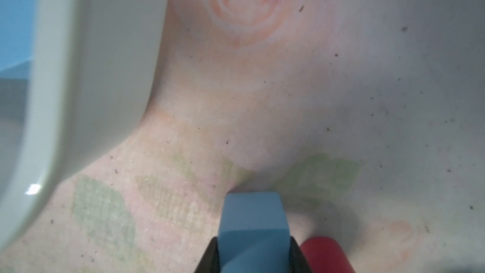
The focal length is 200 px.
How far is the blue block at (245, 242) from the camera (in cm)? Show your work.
Real size: about 2.9 cm
Edge pixels: (218, 243), (290, 241)
Size in pixels = sqrt((290 - 218)^2 + (243 - 241)^2) = 72 px
Distance from the camera = focal length * real size / size in pixels = 200 * 2.9 / 72 = 8.1 cm
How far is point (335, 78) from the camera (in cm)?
10.0
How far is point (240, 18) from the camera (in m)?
0.093
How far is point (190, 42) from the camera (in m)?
0.094
